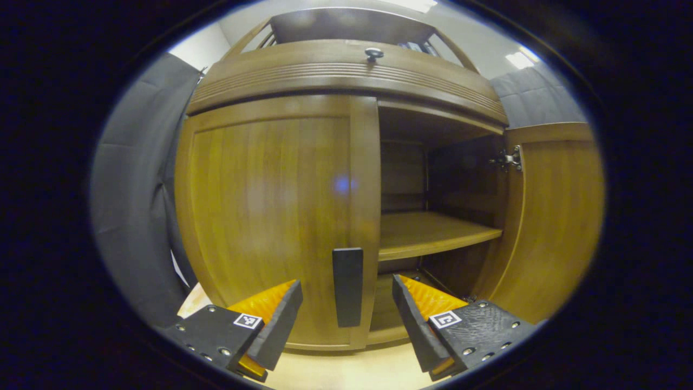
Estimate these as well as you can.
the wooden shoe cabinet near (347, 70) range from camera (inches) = 7.0
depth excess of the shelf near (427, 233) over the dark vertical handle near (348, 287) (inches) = 5.4
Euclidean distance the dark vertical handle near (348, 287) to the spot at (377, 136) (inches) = 7.8
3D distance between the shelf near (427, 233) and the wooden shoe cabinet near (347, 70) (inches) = 13.6
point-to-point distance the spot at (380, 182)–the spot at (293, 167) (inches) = 4.0
